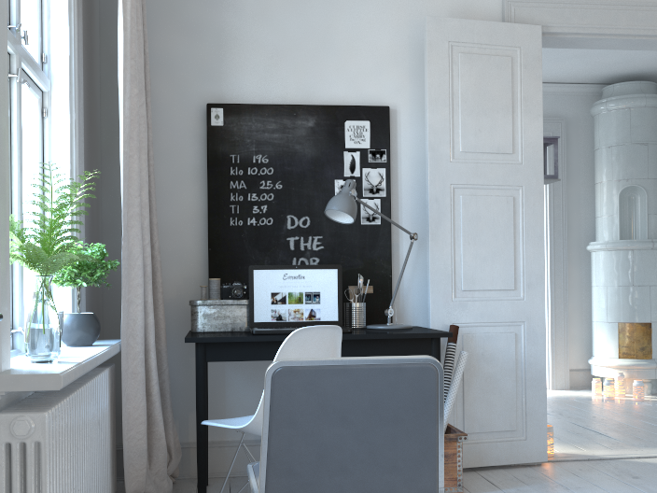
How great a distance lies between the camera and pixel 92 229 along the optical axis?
12.8 feet

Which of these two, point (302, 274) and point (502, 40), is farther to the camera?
point (502, 40)

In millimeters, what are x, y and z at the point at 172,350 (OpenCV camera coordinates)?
(-801, 533, 4212)

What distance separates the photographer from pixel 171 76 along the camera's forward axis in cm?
428

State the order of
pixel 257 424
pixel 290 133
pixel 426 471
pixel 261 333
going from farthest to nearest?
pixel 290 133 > pixel 261 333 > pixel 257 424 > pixel 426 471

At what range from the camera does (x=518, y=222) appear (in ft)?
14.4

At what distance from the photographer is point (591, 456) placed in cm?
455

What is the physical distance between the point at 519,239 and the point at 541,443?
42.8 inches

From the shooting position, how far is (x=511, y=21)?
451cm

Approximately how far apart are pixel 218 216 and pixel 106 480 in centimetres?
152

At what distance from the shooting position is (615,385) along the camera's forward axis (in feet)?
23.1

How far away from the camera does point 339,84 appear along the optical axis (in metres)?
4.40

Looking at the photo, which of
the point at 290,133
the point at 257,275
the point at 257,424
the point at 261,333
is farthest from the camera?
the point at 290,133

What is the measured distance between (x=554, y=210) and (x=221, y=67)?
169 inches

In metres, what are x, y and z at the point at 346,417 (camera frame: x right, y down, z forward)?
(0.04, 0.40, 1.93)

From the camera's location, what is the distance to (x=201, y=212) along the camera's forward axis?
14.0 feet

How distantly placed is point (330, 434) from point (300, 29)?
9.58 feet

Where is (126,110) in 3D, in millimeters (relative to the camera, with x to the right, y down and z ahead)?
(-812, -544, 3346)

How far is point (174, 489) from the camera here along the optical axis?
392 cm

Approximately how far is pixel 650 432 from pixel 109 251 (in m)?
3.58

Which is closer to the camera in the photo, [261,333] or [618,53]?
[261,333]

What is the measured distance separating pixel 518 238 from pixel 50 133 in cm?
241
